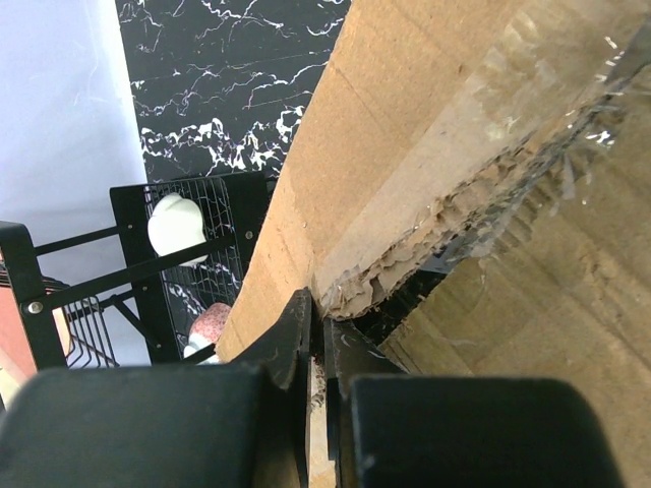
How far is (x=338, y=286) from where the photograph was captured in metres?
0.115

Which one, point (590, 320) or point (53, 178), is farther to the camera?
point (53, 178)

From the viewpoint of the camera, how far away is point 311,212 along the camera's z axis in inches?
5.34

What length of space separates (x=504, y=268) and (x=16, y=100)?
24.74 inches

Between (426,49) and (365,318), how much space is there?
0.073 meters

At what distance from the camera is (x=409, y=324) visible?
0.110m

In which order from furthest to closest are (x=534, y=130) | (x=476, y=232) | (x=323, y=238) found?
(x=323, y=238) → (x=476, y=232) → (x=534, y=130)

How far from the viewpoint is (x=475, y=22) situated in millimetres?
81

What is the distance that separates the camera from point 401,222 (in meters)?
0.098

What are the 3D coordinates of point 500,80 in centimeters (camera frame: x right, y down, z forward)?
(3.4, -3.3, 7.8)

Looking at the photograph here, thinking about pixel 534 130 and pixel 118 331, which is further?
pixel 118 331

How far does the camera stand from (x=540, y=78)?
0.236 feet

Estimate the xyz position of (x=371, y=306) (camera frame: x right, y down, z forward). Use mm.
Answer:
(12, 16, 108)

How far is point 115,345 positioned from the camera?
62.7cm

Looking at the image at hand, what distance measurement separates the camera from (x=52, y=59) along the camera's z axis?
0.521 metres

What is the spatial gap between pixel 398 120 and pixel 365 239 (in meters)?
0.032

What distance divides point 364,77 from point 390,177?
0.031m

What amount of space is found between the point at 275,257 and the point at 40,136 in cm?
52.8

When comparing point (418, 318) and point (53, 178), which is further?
point (53, 178)

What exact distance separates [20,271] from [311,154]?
237mm

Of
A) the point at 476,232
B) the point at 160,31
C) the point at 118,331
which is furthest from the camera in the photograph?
the point at 118,331

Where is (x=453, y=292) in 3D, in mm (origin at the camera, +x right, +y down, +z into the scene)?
(31, 11, 98)

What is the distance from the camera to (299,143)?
0.463 ft
